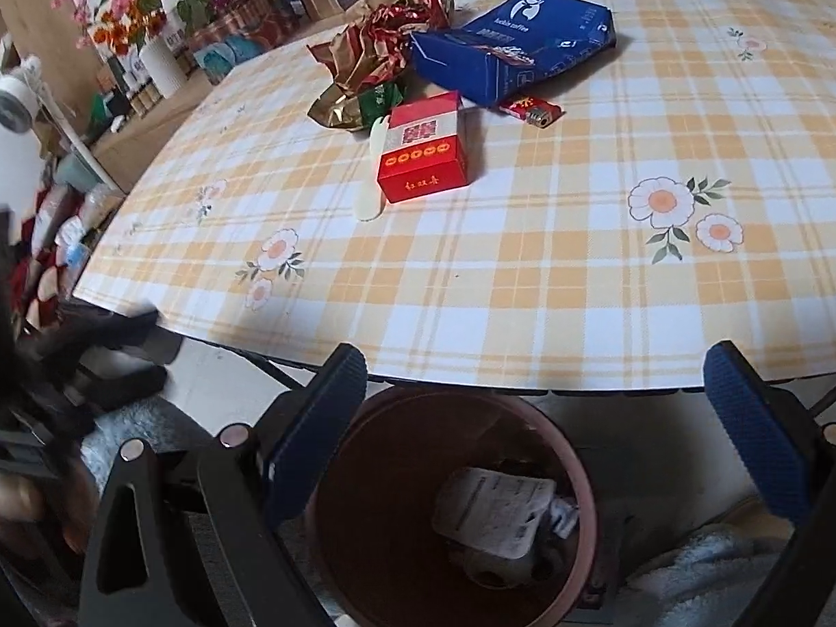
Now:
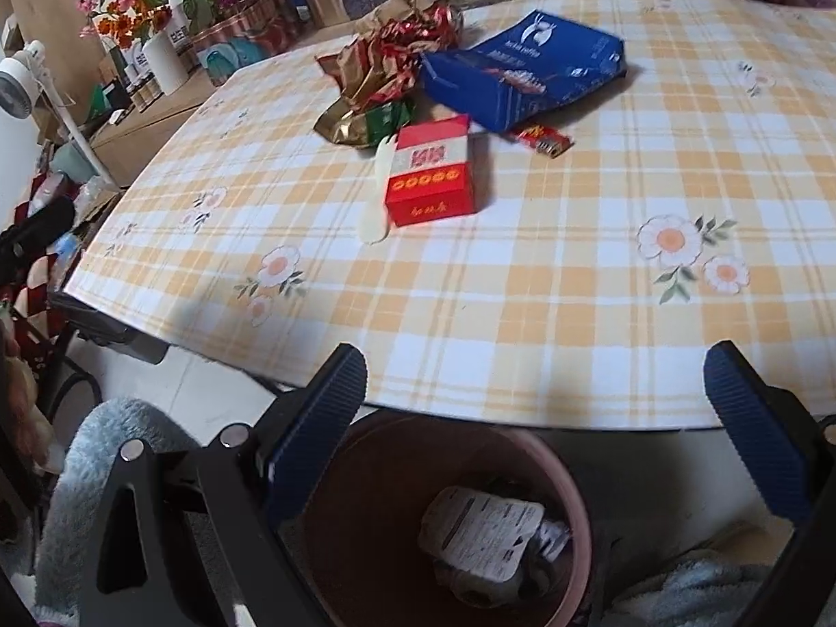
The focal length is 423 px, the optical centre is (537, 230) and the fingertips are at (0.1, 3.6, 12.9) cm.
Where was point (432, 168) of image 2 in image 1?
[423, 143]
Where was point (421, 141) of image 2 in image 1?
[412, 118]
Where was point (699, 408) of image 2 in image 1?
[693, 368]
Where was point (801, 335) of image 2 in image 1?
[799, 293]
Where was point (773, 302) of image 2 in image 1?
[769, 260]
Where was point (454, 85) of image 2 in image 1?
[444, 63]
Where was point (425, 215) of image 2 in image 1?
[419, 190]
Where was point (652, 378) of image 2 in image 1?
[646, 338]
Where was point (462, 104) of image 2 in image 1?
[452, 81]
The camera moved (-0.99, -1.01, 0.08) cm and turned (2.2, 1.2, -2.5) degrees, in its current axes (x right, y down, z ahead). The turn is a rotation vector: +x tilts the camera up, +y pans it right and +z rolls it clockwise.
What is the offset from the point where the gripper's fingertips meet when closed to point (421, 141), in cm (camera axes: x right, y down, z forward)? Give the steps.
In image 1: (412, 118)
Lens distortion: too large to triangulate
Depth by eye ≈ 29.7 cm
Right of the camera ≈ -8.5 cm
Down from the camera ≈ -6.6 cm
Offset = (right, down, depth) - fingertips = (-8.5, -6.6, 29.7) - (0.1, 3.6, 12.9) = (-8.6, -10.2, 16.8) cm
Would closing now pinch that exact spot? no
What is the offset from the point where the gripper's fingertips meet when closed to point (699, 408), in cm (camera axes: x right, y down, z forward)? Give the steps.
In image 1: (693, 368)
Lens distortion: too large to triangulate
Depth by eye ≈ 17.1 cm
Right of the camera ≈ 7.4 cm
Down from the camera ≈ 8.2 cm
Offset = (right, down, depth) - fingertips = (7.4, 8.2, 17.1) - (0.1, 3.6, 12.9) = (7.3, 4.6, 4.2) cm
Would closing now pinch that exact spot? no
